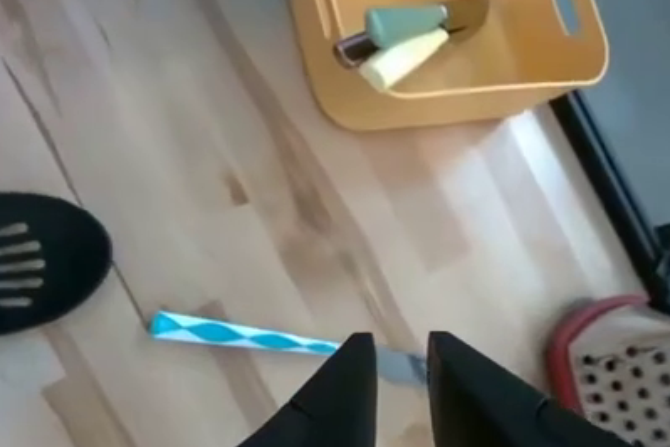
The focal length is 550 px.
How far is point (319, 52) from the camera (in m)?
0.336
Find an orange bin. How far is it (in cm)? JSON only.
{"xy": [536, 54], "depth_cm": 41.7}
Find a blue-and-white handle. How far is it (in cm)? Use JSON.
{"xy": [182, 328], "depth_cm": 29.4}
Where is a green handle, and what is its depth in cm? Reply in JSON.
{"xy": [402, 24], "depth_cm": 29.3}
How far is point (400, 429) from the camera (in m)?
0.345
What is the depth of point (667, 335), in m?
0.317
